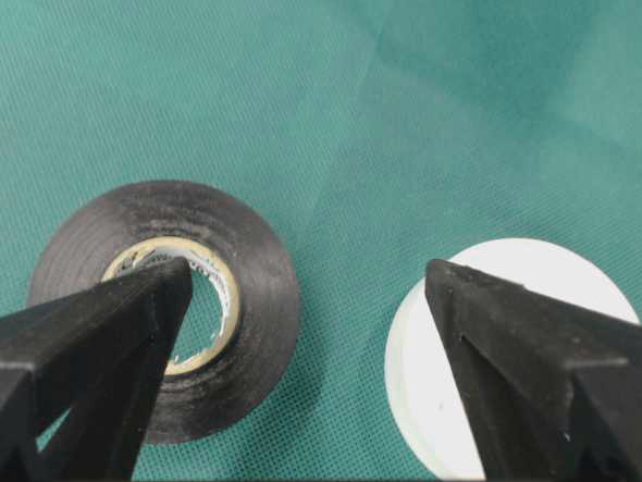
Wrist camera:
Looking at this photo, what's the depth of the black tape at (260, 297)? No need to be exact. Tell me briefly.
Along the camera's viewing axis, the black tape at (260, 297) is 7 inches out.
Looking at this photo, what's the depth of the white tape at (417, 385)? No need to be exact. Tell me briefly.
Along the camera's viewing axis, the white tape at (417, 385) is 7 inches out.
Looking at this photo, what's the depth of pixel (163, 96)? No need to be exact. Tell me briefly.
Along the camera's viewing axis, pixel (163, 96) is 9 inches out.
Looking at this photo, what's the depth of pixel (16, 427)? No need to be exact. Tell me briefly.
Along the camera's viewing axis, pixel (16, 427) is 3 inches out.
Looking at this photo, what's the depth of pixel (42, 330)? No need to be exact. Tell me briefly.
Along the camera's viewing axis, pixel (42, 330) is 4 inches out.
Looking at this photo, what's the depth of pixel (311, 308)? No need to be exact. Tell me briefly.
Along the camera's viewing axis, pixel (311, 308) is 8 inches out.
